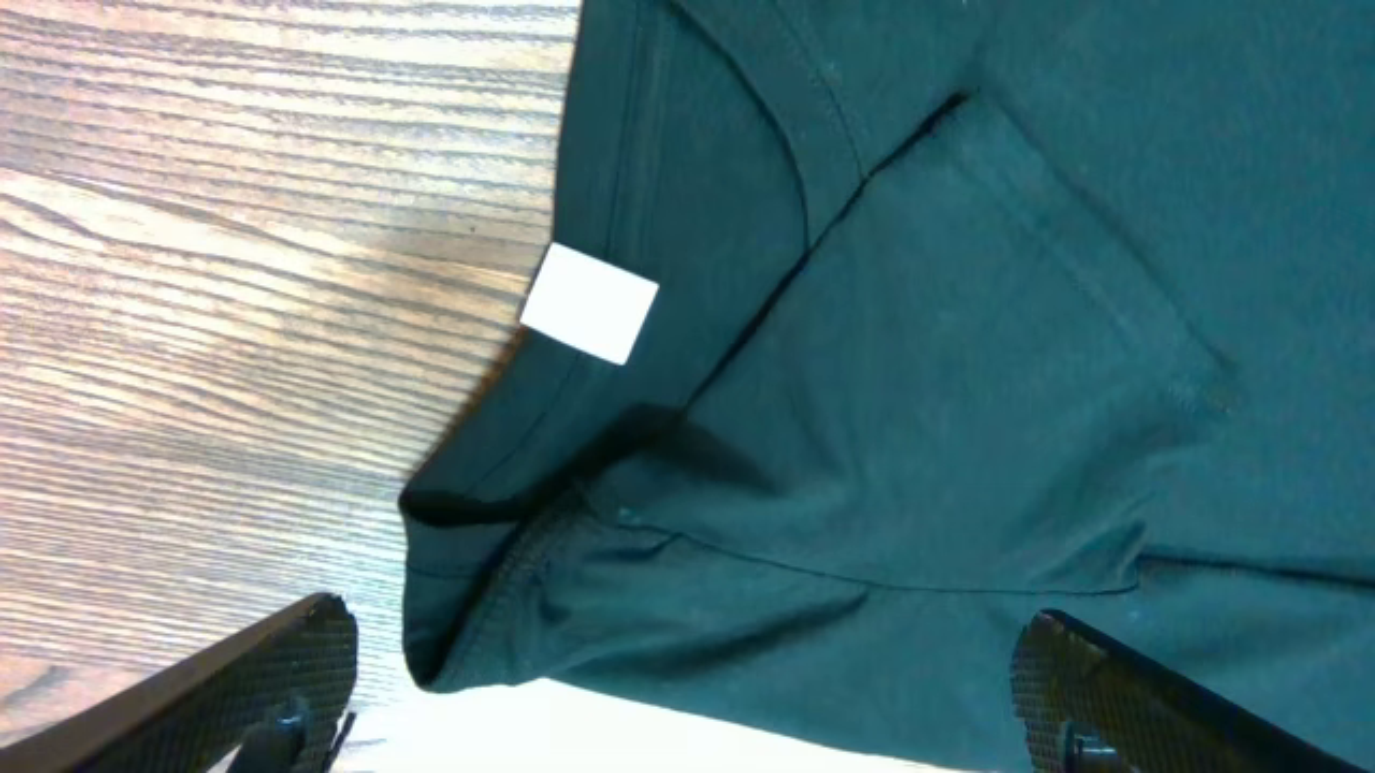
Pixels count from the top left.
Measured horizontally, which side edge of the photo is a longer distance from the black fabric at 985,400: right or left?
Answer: Left.
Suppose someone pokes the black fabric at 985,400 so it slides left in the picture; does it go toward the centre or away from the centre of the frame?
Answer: Toward the centre.
